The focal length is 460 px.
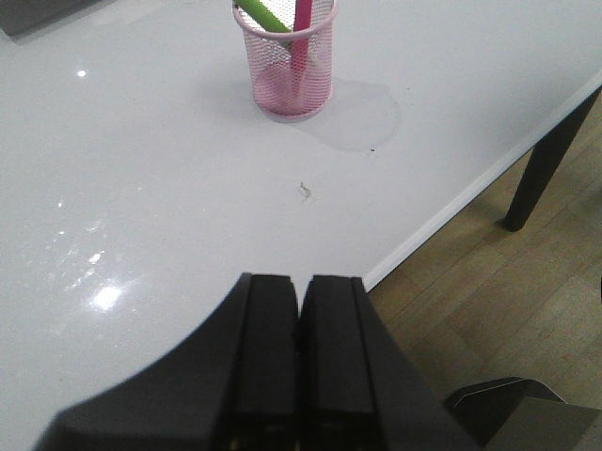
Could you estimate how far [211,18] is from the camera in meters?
0.544

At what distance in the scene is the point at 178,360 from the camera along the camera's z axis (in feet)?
0.254

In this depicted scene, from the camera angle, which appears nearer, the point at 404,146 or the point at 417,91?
the point at 404,146

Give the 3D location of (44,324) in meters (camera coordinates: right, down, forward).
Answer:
(-0.195, 0.091, 0.352)

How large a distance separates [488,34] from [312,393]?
0.523m

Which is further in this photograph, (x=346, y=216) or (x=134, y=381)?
(x=346, y=216)

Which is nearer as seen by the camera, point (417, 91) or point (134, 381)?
point (134, 381)

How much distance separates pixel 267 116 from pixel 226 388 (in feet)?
1.326

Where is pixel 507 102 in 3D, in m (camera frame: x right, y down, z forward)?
(0.199, -0.099, 0.450)

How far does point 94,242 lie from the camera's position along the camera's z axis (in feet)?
1.275

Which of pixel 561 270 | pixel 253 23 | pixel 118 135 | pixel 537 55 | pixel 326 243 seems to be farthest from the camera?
pixel 561 270

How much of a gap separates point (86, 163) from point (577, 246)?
1.172 meters

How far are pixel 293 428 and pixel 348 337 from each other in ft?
0.073

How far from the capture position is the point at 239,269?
14.53 inches

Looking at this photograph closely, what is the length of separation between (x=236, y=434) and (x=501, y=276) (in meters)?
1.189

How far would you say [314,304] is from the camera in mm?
100

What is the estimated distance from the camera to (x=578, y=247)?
1175 mm

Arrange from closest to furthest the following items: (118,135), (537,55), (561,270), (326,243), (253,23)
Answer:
(326,243)
(253,23)
(118,135)
(537,55)
(561,270)

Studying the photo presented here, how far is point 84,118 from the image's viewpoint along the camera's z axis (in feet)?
1.529

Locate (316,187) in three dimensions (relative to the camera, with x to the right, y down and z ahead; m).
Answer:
(0.013, -0.015, 0.408)

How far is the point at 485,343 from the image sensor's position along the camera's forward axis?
1057 mm

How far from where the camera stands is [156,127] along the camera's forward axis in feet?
1.495

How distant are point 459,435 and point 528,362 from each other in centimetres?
112.2
